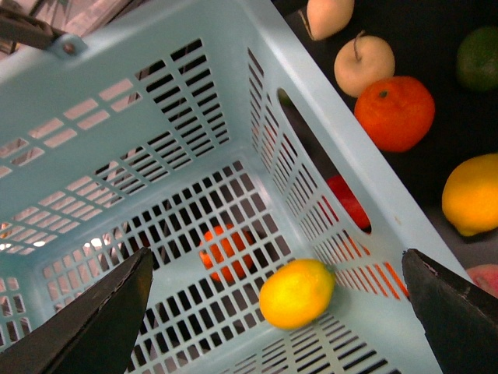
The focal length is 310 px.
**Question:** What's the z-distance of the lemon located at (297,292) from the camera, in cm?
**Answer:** 28cm

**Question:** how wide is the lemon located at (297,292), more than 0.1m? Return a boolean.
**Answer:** false

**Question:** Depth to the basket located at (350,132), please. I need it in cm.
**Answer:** 16cm

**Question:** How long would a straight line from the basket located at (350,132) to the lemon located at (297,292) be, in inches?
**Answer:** 7in

